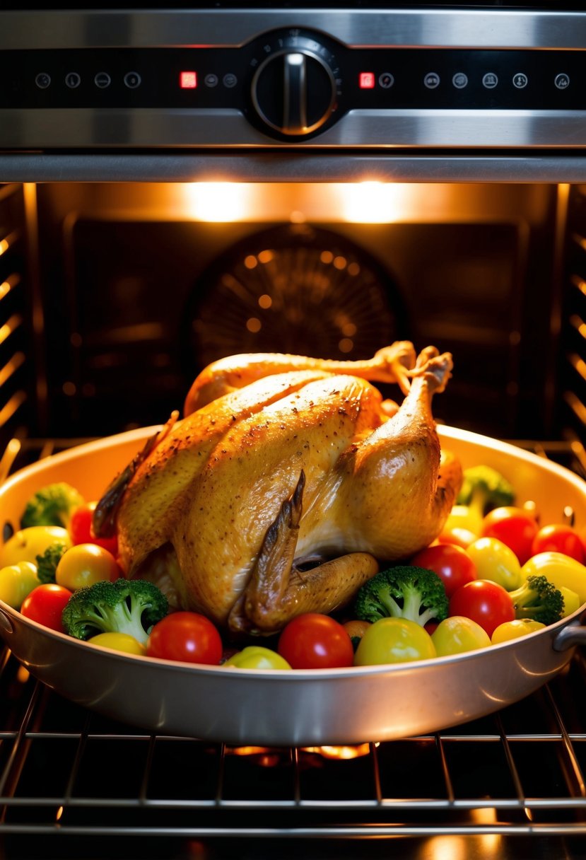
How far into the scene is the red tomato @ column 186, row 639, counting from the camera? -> 884 mm.
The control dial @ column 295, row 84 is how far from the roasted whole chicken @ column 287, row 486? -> 243 mm.
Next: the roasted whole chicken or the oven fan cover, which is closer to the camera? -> The roasted whole chicken.
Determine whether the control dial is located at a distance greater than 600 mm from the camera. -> Yes.
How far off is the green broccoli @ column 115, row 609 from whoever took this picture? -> 912 mm.
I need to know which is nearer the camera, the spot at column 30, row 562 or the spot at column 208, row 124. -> The spot at column 208, row 124.
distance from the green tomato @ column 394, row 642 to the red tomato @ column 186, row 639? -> 121 mm.
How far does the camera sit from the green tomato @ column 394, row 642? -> 883 mm.
